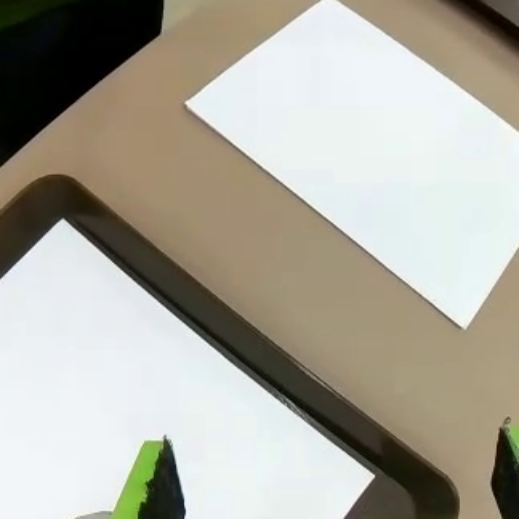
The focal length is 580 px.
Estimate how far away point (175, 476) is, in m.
0.142
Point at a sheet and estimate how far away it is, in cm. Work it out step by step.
Location: (375, 149)
Edge pixels: (260, 45), (515, 250)
Size in the image = √((515 - 260)² + (250 - 45)²) = 327 px
True size ≈ 29.8 cm
Distance = focal length × true size / size in the image = 580 × 29.8 / 327 = 52.9 cm
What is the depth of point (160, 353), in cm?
39.3
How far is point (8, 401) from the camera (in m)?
0.358
